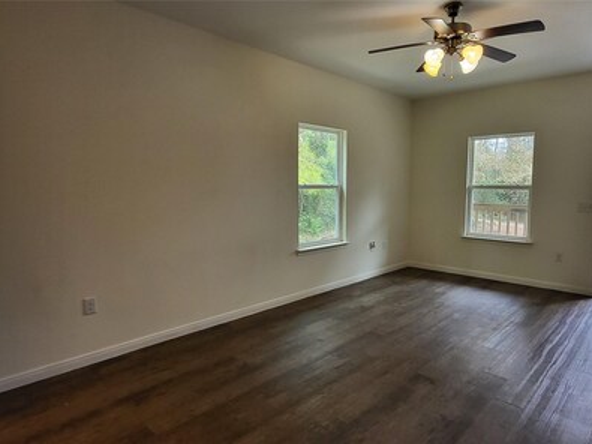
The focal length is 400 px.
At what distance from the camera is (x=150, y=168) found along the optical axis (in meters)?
3.09

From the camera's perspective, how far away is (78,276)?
283cm

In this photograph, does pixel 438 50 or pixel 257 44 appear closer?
pixel 438 50

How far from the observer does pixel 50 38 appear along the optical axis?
2.61 meters

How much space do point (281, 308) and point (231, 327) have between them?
66 cm

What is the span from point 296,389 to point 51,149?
7.05ft

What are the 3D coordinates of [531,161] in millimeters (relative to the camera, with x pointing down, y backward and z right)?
(-748, -4606, 2908)

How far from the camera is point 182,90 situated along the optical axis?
3224mm

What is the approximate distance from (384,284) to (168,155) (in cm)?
301

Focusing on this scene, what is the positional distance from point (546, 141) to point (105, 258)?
15.5 feet

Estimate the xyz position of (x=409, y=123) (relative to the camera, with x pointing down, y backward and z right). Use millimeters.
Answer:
(-1445, -5679, 1693)

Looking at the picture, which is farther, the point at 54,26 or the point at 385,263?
the point at 385,263

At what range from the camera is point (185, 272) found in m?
3.36

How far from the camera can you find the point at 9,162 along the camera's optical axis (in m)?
2.51

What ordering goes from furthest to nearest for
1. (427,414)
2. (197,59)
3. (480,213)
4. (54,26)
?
(480,213) → (197,59) → (54,26) → (427,414)

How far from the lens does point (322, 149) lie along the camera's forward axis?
453cm

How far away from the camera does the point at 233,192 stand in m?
3.62

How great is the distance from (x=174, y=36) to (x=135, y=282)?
6.23 ft

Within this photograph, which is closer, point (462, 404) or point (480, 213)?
point (462, 404)

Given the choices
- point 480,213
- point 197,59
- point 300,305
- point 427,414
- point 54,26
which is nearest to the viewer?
point 427,414

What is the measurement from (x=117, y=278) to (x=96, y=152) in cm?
90

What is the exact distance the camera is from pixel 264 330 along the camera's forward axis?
11.3 feet

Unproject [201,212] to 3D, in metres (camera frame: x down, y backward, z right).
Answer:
(-0.08, -3.42, -0.78)
